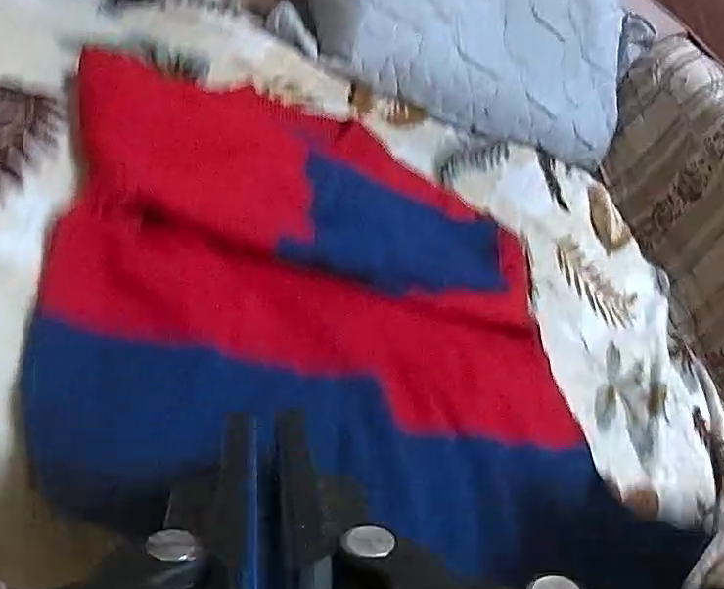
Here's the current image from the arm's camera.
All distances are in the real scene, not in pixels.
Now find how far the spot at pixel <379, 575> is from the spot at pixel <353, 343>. 29.4 cm
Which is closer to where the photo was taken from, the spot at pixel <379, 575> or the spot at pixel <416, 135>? the spot at pixel <379, 575>
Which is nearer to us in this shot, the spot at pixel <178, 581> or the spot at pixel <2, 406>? the spot at pixel <178, 581>
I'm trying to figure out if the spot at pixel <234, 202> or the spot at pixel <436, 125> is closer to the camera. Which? the spot at pixel <234, 202>
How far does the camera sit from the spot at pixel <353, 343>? 37.0 cm
